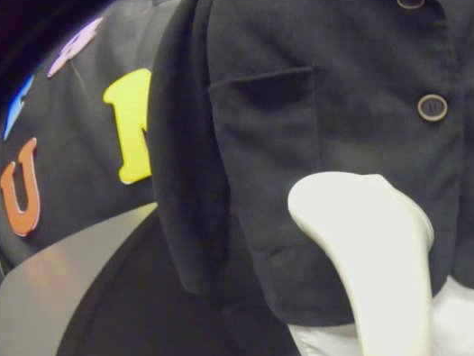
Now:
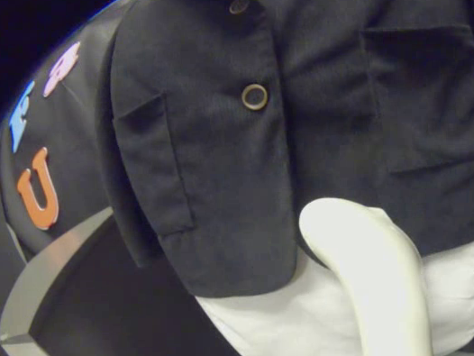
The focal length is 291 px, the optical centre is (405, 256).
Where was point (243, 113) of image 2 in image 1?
[416, 121]
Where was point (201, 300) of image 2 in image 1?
[297, 329]
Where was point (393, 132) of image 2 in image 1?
out of view
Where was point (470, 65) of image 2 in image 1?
out of view
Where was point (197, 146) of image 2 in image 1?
[351, 143]
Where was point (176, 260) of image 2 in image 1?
[277, 280]
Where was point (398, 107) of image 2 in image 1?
out of view
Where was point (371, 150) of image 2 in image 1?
out of view
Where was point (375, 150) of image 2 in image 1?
out of view
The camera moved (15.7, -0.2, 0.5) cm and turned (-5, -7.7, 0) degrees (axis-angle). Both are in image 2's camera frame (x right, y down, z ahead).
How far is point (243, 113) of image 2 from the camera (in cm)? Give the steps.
In image 1: (416, 121)
Lens distortion: too large to triangulate
Depth by eye ~ 17.0 cm
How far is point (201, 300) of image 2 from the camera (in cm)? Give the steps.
In image 1: (297, 329)
Lens distortion: too large to triangulate
Depth by eye ~ 24.8 cm
